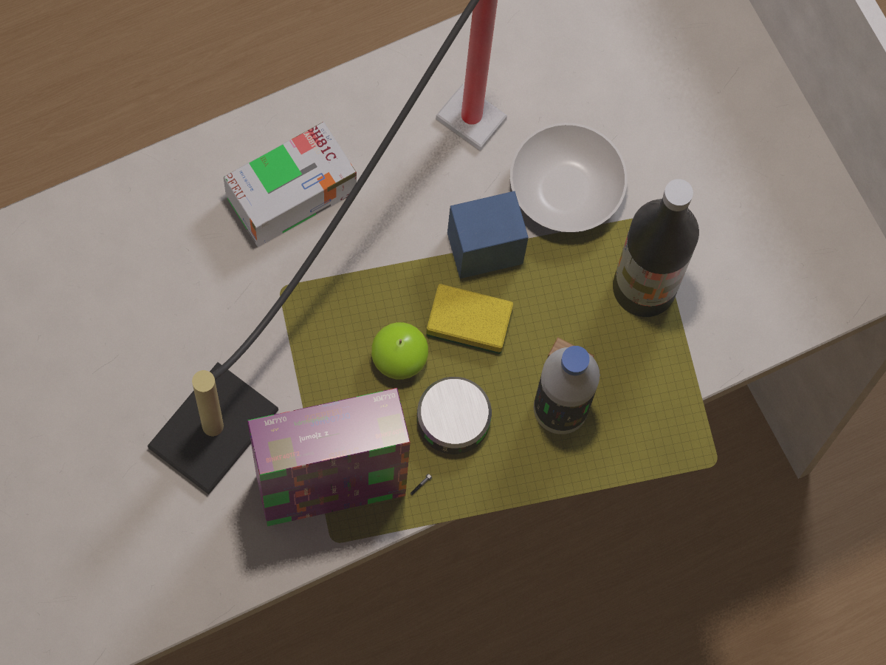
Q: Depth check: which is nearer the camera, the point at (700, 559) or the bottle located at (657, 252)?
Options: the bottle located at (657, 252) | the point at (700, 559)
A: the bottle located at (657, 252)
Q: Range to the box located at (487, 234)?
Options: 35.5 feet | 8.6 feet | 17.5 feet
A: 8.6 feet
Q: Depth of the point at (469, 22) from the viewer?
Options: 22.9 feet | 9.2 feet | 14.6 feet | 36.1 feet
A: 9.2 feet
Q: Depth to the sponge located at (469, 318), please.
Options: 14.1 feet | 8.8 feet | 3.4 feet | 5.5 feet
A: 8.8 feet
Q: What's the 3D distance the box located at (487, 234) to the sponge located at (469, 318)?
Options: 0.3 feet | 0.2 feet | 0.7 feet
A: 0.3 feet
